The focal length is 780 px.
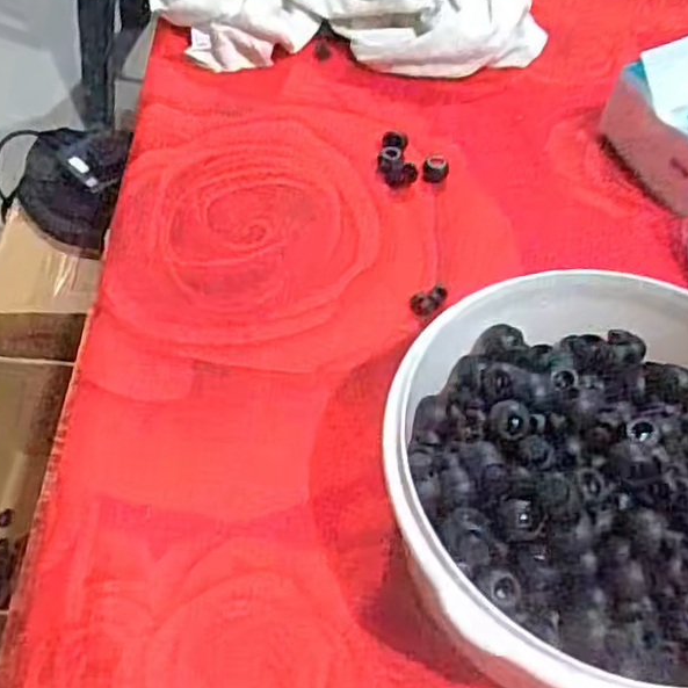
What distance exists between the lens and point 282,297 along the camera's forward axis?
0.399m

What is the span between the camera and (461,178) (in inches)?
17.89

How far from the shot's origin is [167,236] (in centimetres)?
41.6

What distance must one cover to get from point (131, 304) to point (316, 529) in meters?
0.150

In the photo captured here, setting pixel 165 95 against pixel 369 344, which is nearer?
pixel 369 344

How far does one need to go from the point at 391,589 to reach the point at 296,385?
0.102m

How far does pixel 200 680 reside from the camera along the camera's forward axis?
0.290m

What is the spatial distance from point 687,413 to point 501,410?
0.077 meters

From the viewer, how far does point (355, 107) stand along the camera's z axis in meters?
0.492

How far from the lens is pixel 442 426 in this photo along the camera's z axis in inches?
12.14

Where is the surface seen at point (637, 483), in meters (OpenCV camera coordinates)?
(0.101, 0.047, 0.271)

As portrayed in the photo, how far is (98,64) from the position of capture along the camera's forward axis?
4.048ft

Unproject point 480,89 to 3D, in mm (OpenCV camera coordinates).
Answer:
(90, -167, 501)

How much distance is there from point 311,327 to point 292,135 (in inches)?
5.86

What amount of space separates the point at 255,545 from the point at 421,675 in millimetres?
80

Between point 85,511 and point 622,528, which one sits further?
point 85,511

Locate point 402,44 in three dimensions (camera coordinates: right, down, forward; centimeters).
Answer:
(3.8, -19.6, 50.0)

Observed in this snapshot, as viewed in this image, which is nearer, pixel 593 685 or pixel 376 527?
pixel 593 685

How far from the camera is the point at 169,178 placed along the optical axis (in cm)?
44.2

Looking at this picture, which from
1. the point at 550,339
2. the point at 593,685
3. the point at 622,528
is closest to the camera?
the point at 593,685

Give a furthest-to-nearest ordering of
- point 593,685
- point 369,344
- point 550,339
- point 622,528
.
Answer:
point 369,344 > point 550,339 > point 622,528 > point 593,685

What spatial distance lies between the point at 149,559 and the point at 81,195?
0.600 meters

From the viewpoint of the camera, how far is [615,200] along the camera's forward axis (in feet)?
1.451
